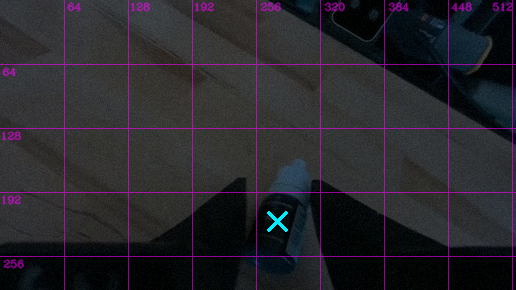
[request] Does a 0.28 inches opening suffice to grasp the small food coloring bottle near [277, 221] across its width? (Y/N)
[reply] N
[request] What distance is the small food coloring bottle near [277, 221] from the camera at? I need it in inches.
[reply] 3 inches
